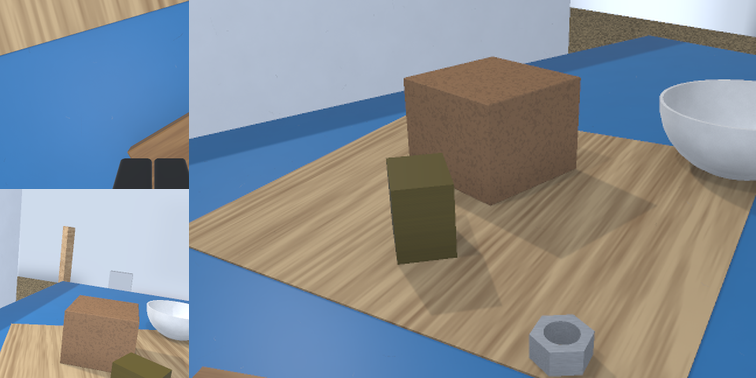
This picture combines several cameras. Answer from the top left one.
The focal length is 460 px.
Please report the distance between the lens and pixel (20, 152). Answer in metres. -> 0.394
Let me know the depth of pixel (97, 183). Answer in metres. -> 0.384
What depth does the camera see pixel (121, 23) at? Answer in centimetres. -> 37.2
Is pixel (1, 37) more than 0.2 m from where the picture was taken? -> yes
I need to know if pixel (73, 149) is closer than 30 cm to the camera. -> no
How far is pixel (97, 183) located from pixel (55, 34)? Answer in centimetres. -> 12.6
